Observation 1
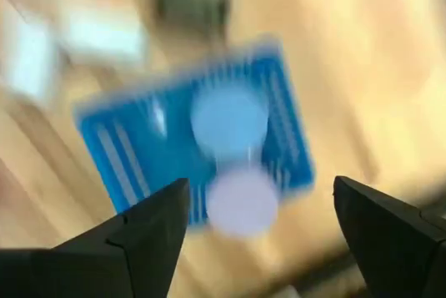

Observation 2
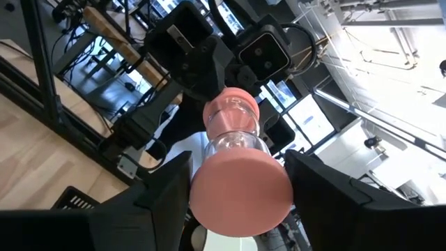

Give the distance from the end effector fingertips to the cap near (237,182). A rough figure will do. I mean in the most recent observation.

2 centimeters

